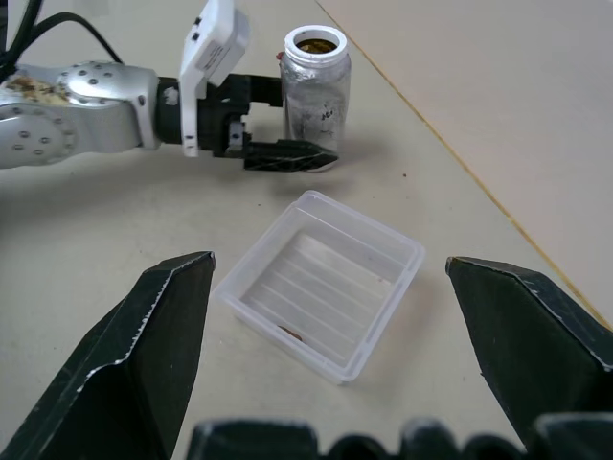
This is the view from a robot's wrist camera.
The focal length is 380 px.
measured depth of the jar at (317, 81) (millimeters) ... 292
the spot at (482, 225)–the jar at (317, 81) distance (millimeters) ... 179
larger camera distance the spot at (95, 227) or the spot at (464, 291) ... spot at (95, 227)
depth of the box at (321, 280) (millimeters) ... 282
